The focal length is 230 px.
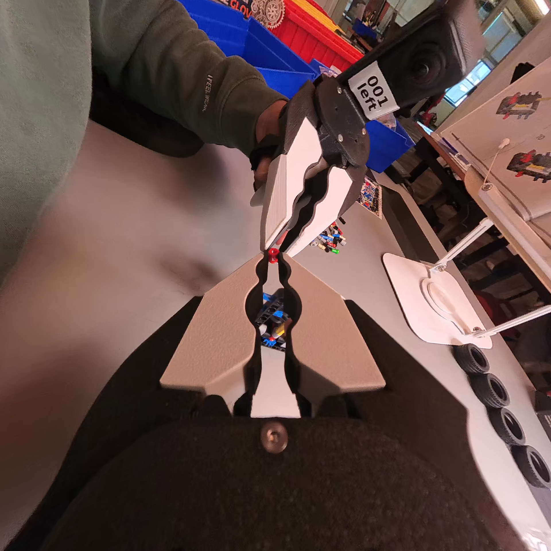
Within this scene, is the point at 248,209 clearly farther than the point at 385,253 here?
No

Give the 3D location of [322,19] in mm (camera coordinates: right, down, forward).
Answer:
(204, -1103, 994)

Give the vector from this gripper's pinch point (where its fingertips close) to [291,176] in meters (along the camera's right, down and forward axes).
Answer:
(0.010, -0.052, 0.002)

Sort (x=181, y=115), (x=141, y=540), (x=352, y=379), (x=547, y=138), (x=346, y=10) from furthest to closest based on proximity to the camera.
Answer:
(x=346, y=10) > (x=547, y=138) > (x=181, y=115) > (x=352, y=379) > (x=141, y=540)

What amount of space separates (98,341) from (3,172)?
5.02 inches

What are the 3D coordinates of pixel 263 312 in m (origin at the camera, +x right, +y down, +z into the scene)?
(-0.009, 0.028, 0.174)

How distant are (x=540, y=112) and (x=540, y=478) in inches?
19.13

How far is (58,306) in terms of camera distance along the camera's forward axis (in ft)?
0.563

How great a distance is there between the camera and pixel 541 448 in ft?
1.092

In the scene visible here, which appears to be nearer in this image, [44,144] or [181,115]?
[44,144]

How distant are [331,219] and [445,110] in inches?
241.48

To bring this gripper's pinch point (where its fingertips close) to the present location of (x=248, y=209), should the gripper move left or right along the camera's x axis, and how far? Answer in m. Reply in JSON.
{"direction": "left", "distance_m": 0.038}

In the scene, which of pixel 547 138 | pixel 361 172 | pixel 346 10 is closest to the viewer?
pixel 361 172

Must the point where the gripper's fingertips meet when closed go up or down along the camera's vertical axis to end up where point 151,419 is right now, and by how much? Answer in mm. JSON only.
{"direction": "down", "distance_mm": 49}

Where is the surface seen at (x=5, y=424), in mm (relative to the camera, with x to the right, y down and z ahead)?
(-154, 85, 132)

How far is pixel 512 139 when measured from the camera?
0.345m

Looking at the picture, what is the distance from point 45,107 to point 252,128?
173 millimetres

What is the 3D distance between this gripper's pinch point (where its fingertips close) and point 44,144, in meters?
0.193

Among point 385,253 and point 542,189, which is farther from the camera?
point 385,253

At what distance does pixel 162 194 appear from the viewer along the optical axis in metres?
0.273

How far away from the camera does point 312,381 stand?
0.069 metres

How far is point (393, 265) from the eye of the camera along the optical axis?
0.420 meters

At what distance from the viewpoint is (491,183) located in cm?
32.9

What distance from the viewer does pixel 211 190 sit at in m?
0.313

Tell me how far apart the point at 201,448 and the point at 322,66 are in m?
0.815

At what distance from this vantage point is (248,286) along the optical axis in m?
0.102

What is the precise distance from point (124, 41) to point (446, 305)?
57.4cm
